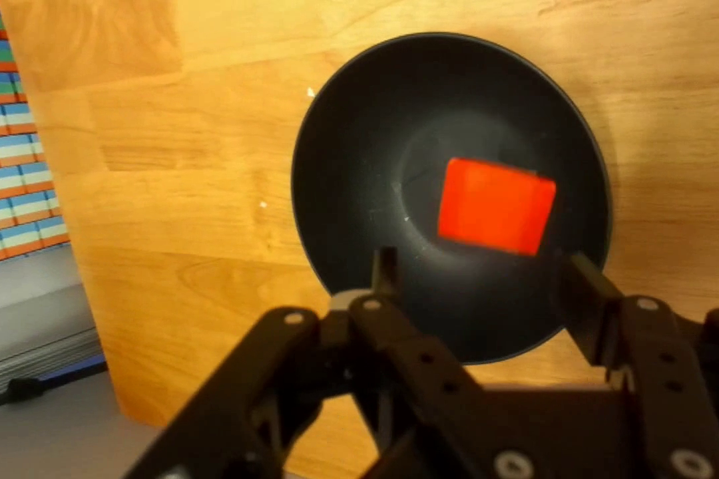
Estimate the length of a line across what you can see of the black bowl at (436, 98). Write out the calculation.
True span ≈ 17.6 cm
Opposite edges: (307, 113), (602, 266)
Span in pixels = √((602 - 307)² + (266 - 113)²) = 332 px
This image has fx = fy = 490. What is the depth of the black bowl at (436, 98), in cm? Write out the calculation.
Depth = focal length × true span / span in pixels = 490 × 17.6 / 332 = 26.0 cm
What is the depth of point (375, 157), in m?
0.317
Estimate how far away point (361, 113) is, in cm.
29.1
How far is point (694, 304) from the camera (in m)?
0.267
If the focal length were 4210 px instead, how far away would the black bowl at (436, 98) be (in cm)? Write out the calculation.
Depth = focal length × true span / span in pixels = 4210 × 17.6 / 332 = 223.2 cm
